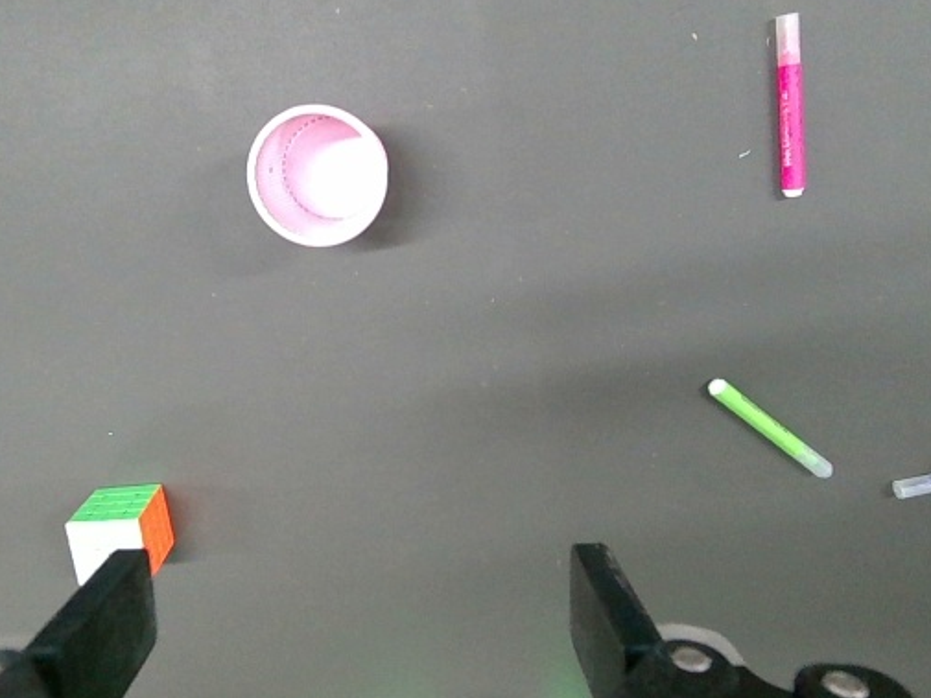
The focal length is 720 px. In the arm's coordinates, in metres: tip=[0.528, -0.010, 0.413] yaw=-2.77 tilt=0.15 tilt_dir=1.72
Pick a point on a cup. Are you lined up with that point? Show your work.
Cup: pixel (316, 159)
Spot straight below the gripper: (413, 278)
Offset right in the picture ≈ -0.073 m
Offset up in the picture ≈ 0.095 m
Picture right, in the arm's axes = (cos(yaw), sin(yaw)) = (cos(-2.77), sin(-2.77)) = (-0.932, -0.363)
Picture up, in the arm's axes = (-sin(yaw), cos(yaw)) = (0.363, -0.932)
Move = offset right × picture right + offset up × picture up = -0.073 × (-0.932, -0.363) + 0.095 × (0.363, -0.932) = (0.103, -0.062) m
New position = tip + move = (0.528, -0.010) + (0.103, -0.062) = (0.631, -0.072) m
Distance to move = √(0.103² + (-0.062)²) = 0.120 m
Lined up (within 0.02 m)? 0.120 ≥ 0.02, so no
